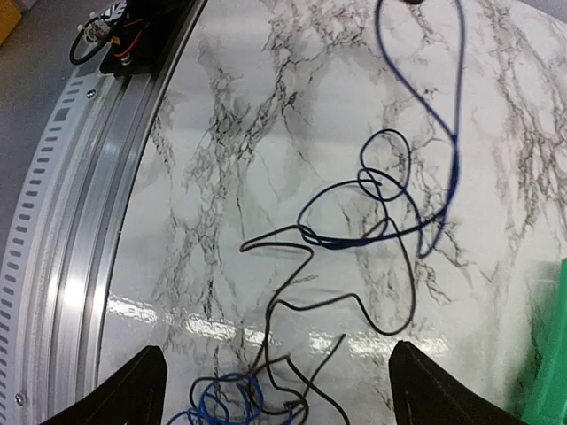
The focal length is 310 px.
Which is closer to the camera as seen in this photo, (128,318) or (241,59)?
(128,318)

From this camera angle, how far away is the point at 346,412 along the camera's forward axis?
150 millimetres

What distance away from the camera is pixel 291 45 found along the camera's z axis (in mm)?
240

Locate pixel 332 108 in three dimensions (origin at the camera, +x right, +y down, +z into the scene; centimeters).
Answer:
(4.2, -7.5, 21.5)

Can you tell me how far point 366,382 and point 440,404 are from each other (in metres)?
0.106

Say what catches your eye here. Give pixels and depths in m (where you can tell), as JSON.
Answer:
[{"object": "black wire", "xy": [353, 296]}, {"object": "blue coil", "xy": [221, 403], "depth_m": 0.155}, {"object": "blue wire", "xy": [455, 159]}]

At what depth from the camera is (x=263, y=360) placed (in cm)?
16.3

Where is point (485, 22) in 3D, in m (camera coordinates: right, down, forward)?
(0.246, -0.221, 0.254)

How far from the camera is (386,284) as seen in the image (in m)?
0.173

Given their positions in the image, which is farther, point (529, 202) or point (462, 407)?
point (529, 202)

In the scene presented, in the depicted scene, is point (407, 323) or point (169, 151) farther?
point (169, 151)

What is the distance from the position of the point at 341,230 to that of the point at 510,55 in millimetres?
287

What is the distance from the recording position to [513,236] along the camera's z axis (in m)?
0.176

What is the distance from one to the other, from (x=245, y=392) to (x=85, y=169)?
0.203 m

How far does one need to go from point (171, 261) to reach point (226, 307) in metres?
0.046

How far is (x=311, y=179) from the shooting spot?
0.647 feet

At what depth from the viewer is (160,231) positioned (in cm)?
19.1

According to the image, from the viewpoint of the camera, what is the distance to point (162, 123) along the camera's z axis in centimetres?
22.0
